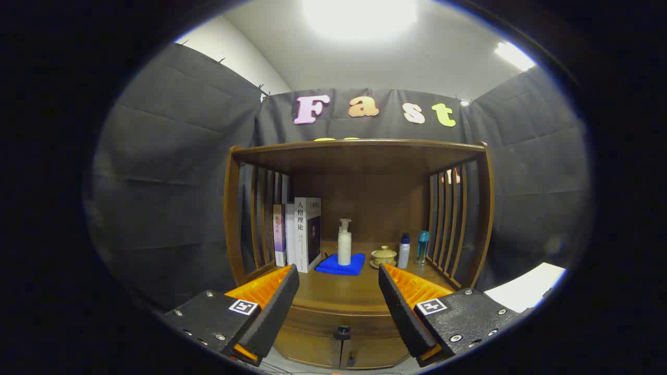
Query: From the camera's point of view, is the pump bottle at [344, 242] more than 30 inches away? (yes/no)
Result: No.
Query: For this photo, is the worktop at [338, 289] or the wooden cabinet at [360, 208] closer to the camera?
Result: The worktop.
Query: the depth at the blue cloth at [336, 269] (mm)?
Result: About 468 millimeters.
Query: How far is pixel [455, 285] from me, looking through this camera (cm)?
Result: About 28.9 centimeters.
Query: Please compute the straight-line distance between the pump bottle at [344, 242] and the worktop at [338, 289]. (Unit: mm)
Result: About 174 millimeters.
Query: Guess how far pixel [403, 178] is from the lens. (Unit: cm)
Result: About 58.8 centimeters.
